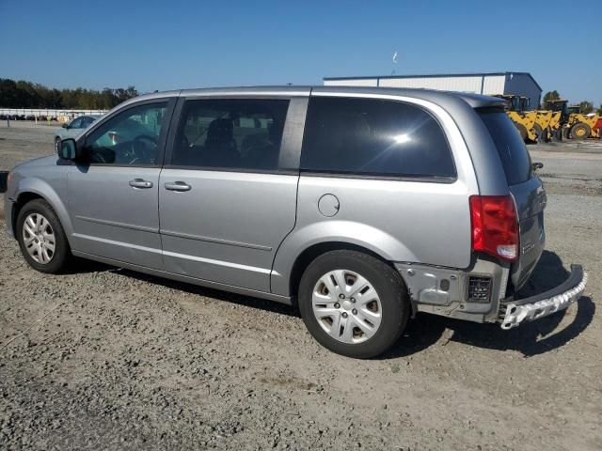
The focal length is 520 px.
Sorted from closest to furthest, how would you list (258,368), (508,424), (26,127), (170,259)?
(508,424)
(258,368)
(170,259)
(26,127)

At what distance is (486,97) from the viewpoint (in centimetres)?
381

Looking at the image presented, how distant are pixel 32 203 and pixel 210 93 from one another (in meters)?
2.29

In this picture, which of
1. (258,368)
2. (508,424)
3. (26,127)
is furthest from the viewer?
(26,127)

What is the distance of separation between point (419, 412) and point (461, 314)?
696mm

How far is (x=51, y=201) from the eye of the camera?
5.02 m

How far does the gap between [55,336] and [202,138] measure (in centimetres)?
190

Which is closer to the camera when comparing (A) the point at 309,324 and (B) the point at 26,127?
(A) the point at 309,324

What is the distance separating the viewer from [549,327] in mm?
4242

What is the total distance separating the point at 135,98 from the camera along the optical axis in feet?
15.6

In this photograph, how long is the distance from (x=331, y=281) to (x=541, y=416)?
1.51 metres

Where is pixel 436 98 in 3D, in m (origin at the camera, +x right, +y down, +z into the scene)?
(0.90, -0.84, 3.43)

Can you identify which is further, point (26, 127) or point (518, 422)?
point (26, 127)

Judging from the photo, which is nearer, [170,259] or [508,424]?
[508,424]

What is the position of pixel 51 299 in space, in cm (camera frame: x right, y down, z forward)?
(-223, 66, 464)

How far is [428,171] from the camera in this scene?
3.32 metres

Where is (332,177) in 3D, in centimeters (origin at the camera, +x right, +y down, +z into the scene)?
(22, -33, 359)

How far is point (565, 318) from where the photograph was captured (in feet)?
14.5

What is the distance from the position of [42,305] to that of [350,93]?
315cm

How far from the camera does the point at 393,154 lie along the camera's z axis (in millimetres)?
3434

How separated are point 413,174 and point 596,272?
11.3ft

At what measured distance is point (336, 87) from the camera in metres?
3.83

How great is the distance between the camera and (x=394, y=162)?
11.2 ft
